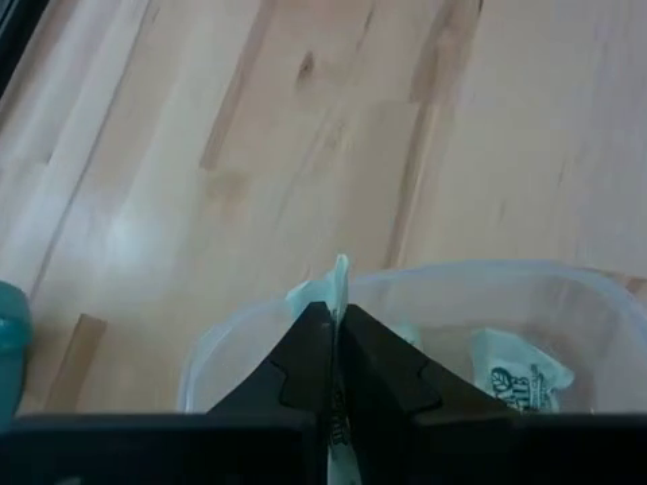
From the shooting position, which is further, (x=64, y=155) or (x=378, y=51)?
(x=64, y=155)

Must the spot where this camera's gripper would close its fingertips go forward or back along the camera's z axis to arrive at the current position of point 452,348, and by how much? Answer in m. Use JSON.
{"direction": "forward", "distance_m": 0.059}

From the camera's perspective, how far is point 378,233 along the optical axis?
0.638ft

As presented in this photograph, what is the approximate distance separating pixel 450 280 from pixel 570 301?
4.2 cm

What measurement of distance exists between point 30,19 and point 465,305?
41.2 cm

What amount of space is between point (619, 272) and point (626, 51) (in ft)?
0.303

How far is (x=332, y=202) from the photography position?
0.207 metres

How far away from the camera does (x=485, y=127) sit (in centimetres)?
19.3

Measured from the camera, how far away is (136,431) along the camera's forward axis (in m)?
0.034

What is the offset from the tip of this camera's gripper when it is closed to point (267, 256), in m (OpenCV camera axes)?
(-0.030, -0.013, 0.100)

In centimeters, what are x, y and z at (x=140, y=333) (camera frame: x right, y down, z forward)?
(-9.5, 4.7, 22.0)

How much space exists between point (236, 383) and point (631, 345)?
0.492 ft

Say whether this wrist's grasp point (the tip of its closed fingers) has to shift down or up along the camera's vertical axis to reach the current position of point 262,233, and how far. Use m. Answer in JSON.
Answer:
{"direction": "up", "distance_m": 0.024}

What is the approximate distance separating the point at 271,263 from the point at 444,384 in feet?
0.484

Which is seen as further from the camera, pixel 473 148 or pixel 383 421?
pixel 473 148

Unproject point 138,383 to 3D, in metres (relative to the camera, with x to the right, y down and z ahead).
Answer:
(-0.093, 0.071, 0.212)

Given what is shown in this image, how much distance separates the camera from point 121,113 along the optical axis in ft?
0.922

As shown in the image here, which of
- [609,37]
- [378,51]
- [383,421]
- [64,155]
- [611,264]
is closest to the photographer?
[383,421]

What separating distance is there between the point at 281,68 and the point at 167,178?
0.296 ft

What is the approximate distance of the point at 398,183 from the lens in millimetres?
199

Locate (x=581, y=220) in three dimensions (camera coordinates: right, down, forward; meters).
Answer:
(0.096, -0.008, 0.169)

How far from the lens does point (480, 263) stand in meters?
0.176

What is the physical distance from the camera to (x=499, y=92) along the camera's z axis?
196 mm

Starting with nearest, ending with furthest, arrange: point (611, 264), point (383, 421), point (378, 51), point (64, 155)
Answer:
point (383, 421)
point (611, 264)
point (378, 51)
point (64, 155)

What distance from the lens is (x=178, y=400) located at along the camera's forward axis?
19.4 cm

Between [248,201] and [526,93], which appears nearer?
[526,93]

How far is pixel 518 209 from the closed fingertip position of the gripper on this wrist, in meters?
0.105
